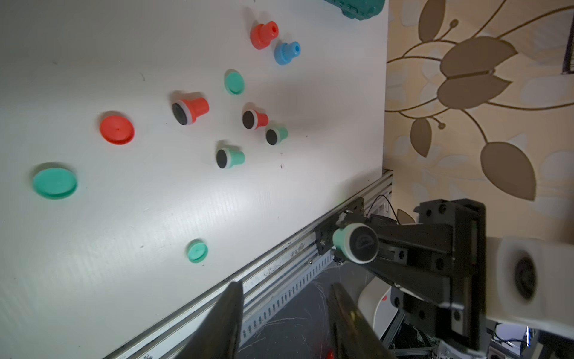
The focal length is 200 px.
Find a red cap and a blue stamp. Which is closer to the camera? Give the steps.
Red cap: at (117, 129), depth ≈ 19.8 cm
Blue stamp: at (287, 53), depth ≈ 29.1 cm
Comparison: 19.8 < 29.1
Closer: red cap
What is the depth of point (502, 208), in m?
0.510
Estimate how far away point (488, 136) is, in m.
0.495
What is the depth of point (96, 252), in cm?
20.3
